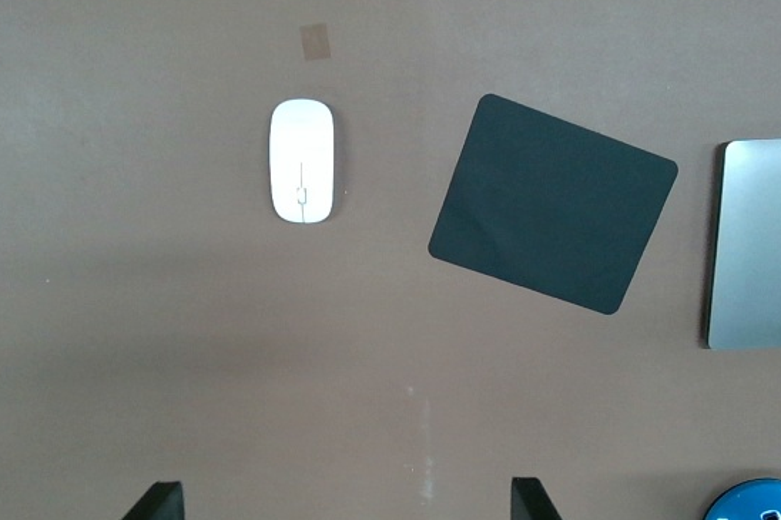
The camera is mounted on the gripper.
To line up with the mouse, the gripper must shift left.
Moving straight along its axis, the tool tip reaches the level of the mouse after 0.365 meters.
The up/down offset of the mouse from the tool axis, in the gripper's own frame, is 0.179 meters up.
